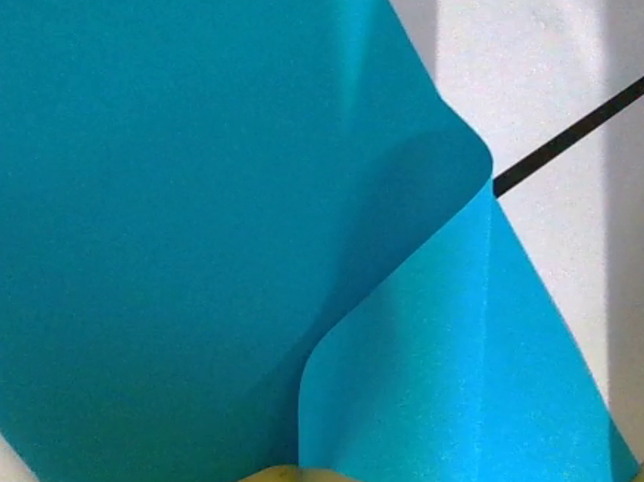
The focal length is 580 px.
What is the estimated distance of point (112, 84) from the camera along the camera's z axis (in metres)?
0.088

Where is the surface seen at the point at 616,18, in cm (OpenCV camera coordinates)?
(7.3, -5.5, 15.4)

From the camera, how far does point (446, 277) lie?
4.43 inches

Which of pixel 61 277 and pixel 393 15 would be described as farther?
pixel 393 15

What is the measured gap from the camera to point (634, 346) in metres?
0.143

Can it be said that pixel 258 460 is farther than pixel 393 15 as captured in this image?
No

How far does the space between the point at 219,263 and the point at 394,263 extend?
3.4 centimetres

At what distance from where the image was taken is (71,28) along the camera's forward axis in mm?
86

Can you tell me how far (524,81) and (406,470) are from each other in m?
0.088

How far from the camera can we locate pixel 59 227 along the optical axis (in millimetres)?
82

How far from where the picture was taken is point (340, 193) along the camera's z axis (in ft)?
0.348

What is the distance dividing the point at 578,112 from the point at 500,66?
0.026m

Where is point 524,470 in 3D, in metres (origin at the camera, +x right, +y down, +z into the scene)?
(0.042, 0.048, 0.120)

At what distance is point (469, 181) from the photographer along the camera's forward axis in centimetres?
12.2

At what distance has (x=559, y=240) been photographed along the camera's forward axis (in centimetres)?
13.4

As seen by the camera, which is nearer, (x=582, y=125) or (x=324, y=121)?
(x=324, y=121)

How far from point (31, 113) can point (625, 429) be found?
141mm
